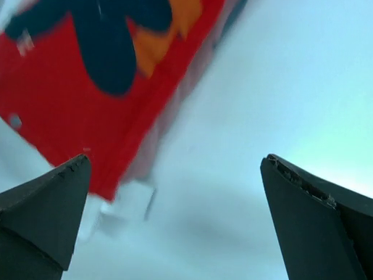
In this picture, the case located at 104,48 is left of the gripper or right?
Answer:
Left.
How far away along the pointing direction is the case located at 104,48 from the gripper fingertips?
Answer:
Approximately 7.6 inches.
